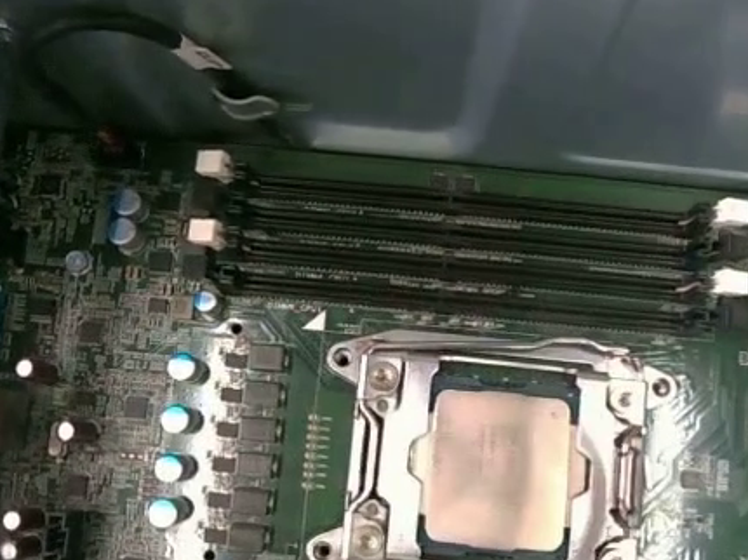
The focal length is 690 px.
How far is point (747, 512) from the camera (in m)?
0.199
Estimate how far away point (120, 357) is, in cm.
20.2
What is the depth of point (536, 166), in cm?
21.0
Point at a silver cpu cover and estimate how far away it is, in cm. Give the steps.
Location: (494, 487)
Edge pixels: (350, 461), (642, 479)
Apparent size = √((642 - 350)² + (479 - 461)²) = 293 px
Real size ≈ 8.3 cm
Distance = focal length · real size / apparent size = 690 · 8.3 / 293 = 19.5 cm
